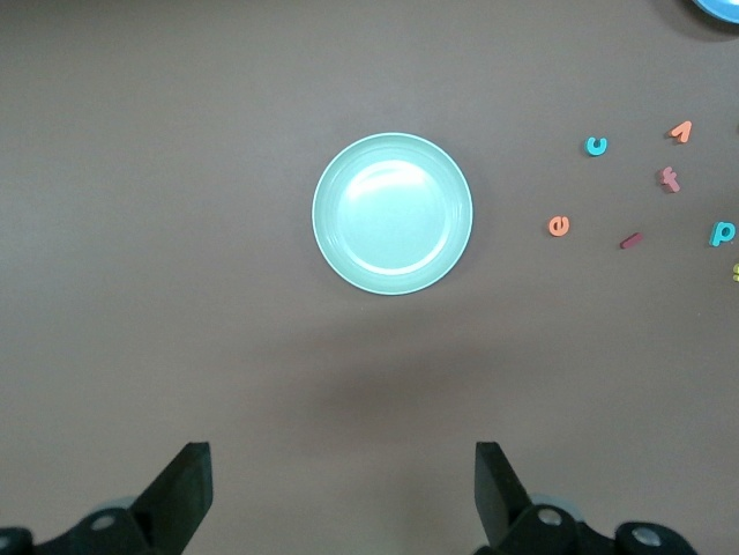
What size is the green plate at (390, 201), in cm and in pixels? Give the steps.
Actual span ≈ 19.7 cm
Opposite edges: (392, 133), (392, 294)
Span in the image = 294 - 133 = 161 px
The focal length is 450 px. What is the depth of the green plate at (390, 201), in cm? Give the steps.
Depth = focal length * actual span / span in the image = 450 * 19.7 / 161 = 55.1 cm
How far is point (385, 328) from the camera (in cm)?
59.7
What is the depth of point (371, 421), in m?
0.615
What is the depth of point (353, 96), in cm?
55.4
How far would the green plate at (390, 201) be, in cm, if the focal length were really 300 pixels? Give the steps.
Depth = focal length * actual span / span in the image = 300 * 19.7 / 161 = 36.7 cm
